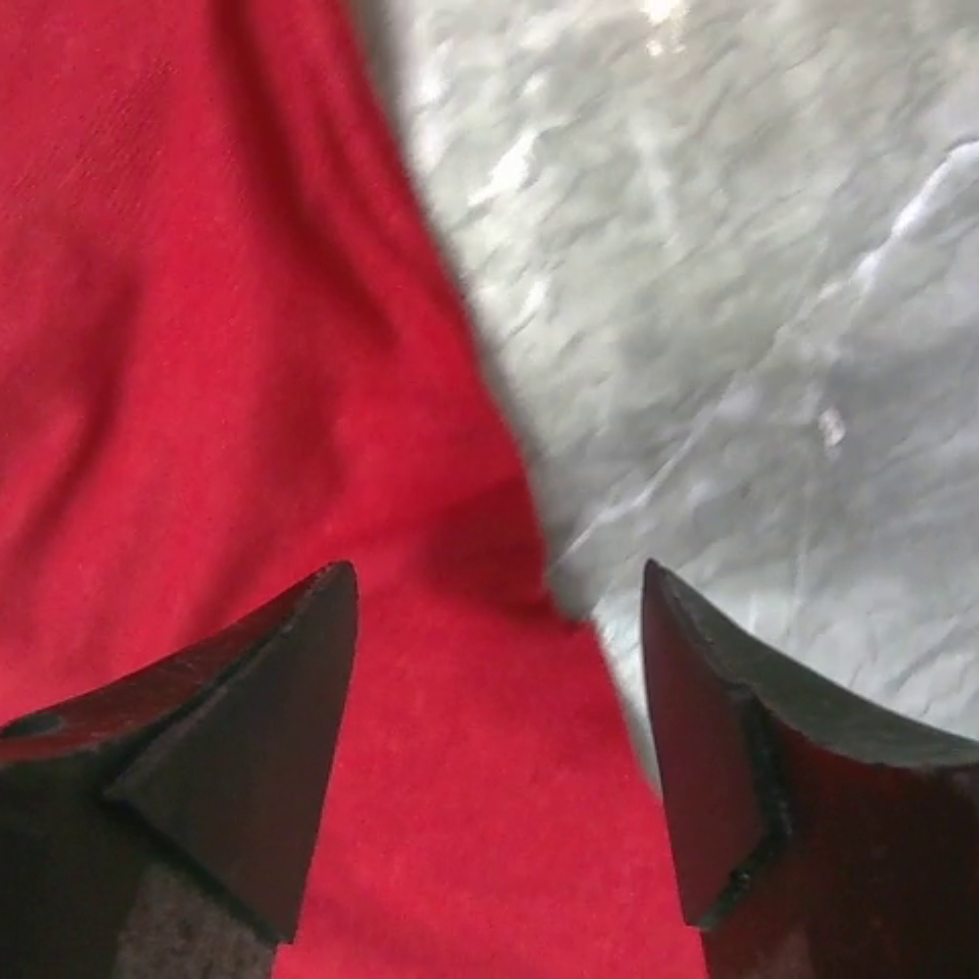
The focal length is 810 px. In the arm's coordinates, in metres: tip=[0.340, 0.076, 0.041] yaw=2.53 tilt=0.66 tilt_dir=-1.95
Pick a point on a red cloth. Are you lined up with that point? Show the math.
Red cloth: at (166, 366)
Going straight down, the gripper lands at: (527, 536)
Offset right in the image ≈ -0.082 m
Offset up in the image ≈ 0.037 m
Image right, in the arm's axes = (cos(yaw), sin(yaw)) = (cos(2.53), sin(2.53)) = (-0.819, 0.574)
Image up, in the arm's axes = (-sin(yaw), cos(yaw)) = (-0.574, -0.819)
Move = offset right × image right + offset up × image up = -0.082 × (-0.819, 0.574) + 0.037 × (-0.574, -0.819) = (0.046, -0.077) m
New position = tip + move = (0.340, 0.076) + (0.046, -0.077) = (0.386, -0.001) m
Distance to move = √(0.046² + (-0.077)²) = 0.090 m
Lined up (within 0.02 m)? 0.090 ≥ 0.02, so no
